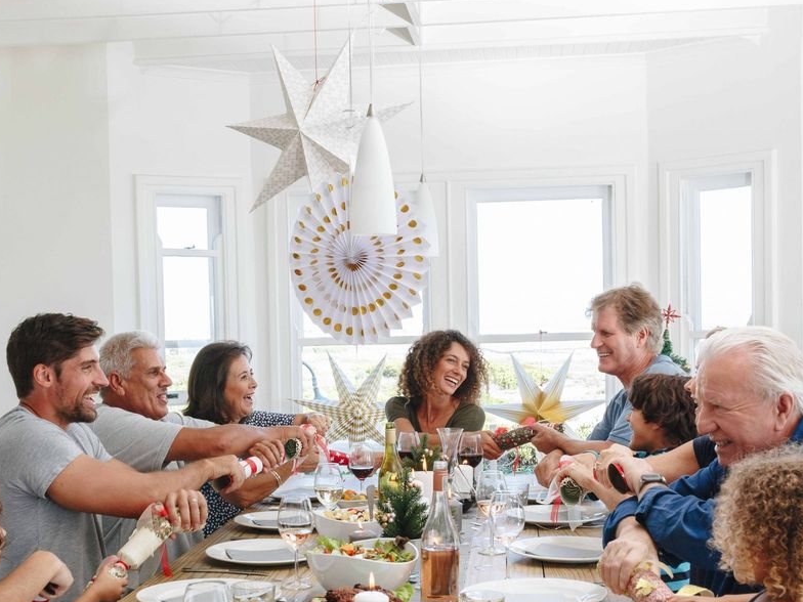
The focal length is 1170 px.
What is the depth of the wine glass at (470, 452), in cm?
338.9
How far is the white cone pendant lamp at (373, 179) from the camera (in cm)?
301.8
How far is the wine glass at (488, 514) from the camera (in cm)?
290.0
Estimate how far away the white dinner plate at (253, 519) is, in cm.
335.2
